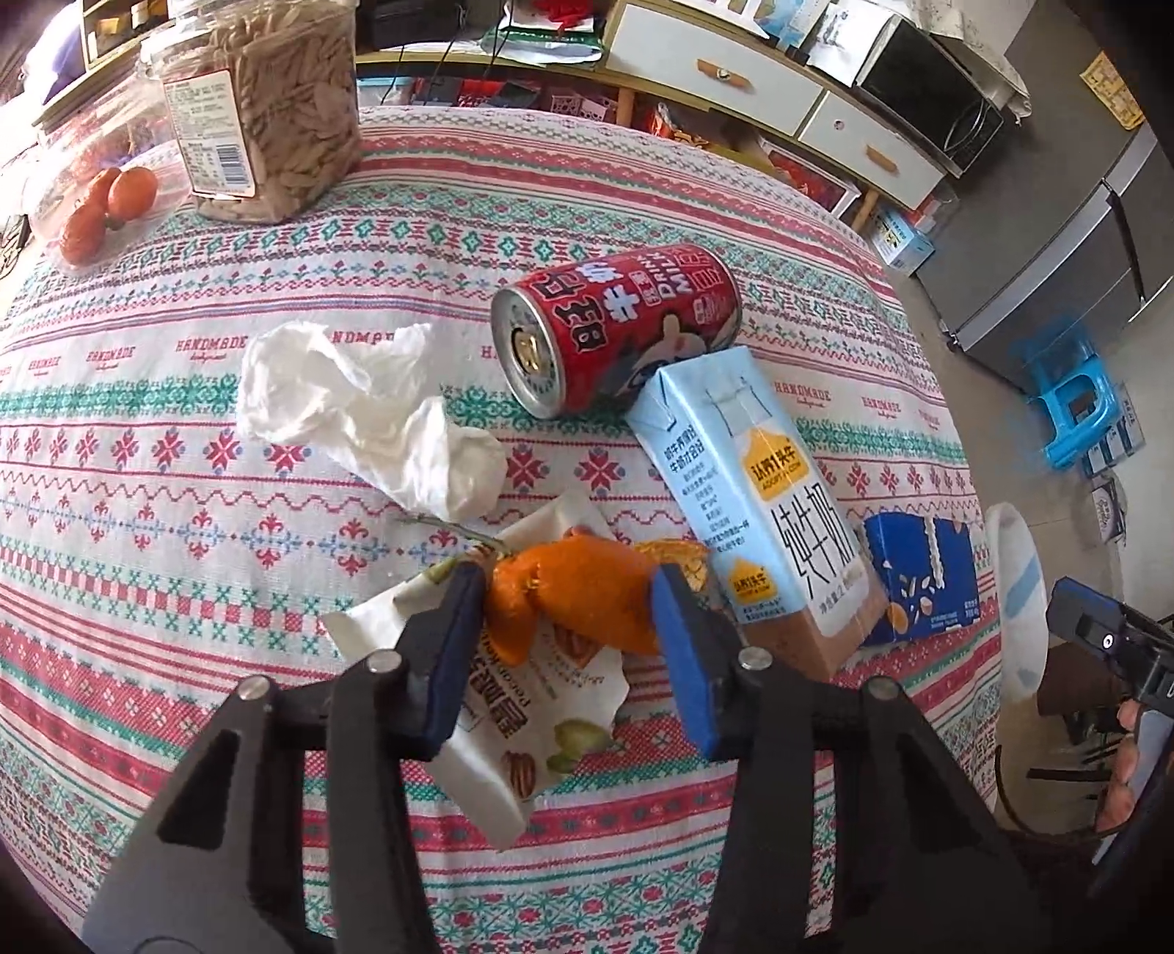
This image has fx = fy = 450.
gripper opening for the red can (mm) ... 50
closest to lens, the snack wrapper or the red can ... snack wrapper
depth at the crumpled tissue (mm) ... 113
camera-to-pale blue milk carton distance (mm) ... 130
